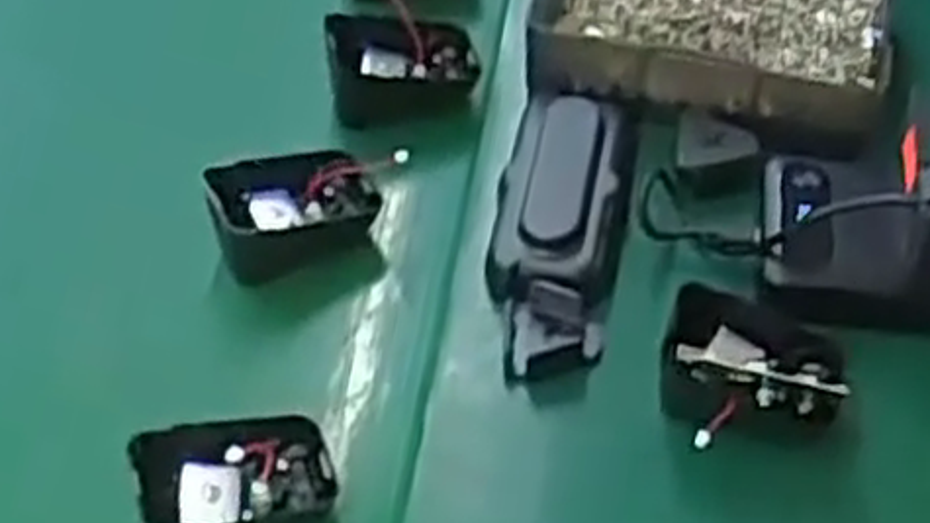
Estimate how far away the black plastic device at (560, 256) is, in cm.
59.0
